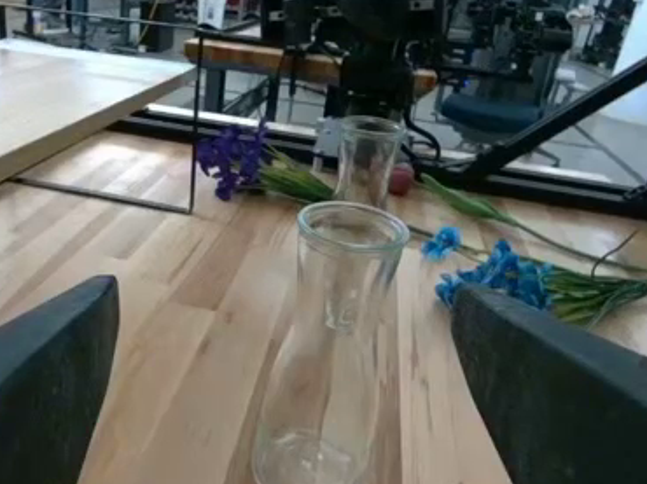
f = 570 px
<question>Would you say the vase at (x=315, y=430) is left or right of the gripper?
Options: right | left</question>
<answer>right</answer>
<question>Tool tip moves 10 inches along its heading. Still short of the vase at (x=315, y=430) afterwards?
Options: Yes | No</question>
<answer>No</answer>
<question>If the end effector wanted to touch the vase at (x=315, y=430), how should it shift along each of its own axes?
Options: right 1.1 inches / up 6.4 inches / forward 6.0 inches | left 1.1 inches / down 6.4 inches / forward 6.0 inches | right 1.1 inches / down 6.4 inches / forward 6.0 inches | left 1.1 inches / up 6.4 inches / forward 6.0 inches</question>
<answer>right 1.1 inches / down 6.4 inches / forward 6.0 inches</answer>
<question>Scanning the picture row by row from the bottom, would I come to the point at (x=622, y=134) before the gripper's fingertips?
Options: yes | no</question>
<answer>no</answer>
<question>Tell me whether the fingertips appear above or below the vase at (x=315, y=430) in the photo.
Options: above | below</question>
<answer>above</answer>
